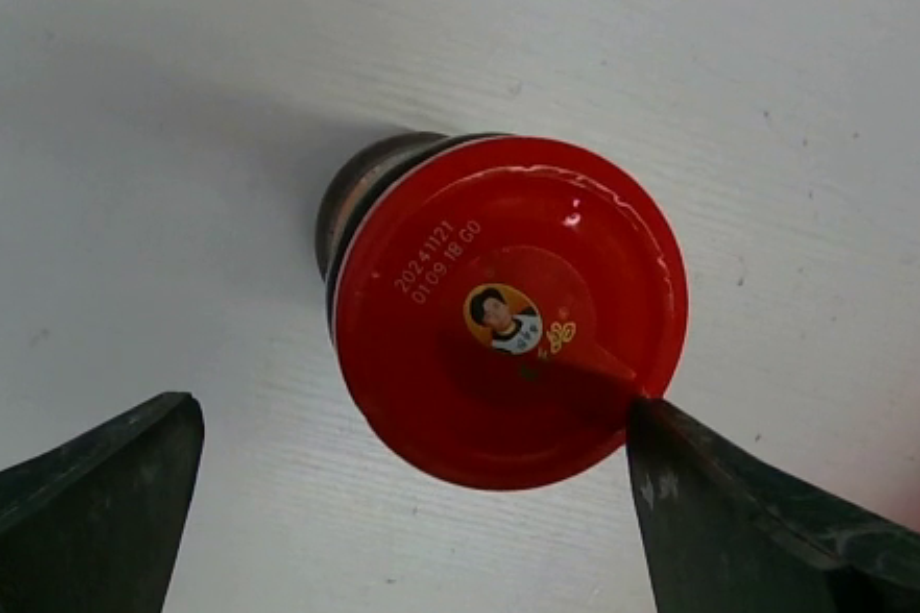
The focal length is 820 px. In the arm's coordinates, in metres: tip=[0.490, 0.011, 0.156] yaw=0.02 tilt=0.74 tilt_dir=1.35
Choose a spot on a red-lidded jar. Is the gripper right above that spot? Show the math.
Red-lidded jar: pixel (507, 309)
Spot straight below the gripper: (405, 408)
Error right in the image ≈ 0.019 m
Error up in the image ≈ 0.019 m
Image right, in the arm's axes = (cos(yaw), sin(yaw)) = (cos(0.02), sin(0.02)) = (1.000, 0.020)
Image up, in the arm's axes = (-sin(yaw), cos(yaw)) = (-0.020, 1.000)
Move = error right · image right + error up · image up = 0.019 · (1.000, 0.020) + 0.019 · (-0.020, 1.000) = (0.019, 0.019) m
Target = tip + move = (0.490, 0.011) + (0.019, 0.019) = (0.509, 0.030) m
Length of the move = √(0.019² + 0.019²) = 0.027 m
Lined up (within 0.02 m)? 0.027 ≥ 0.02, so no
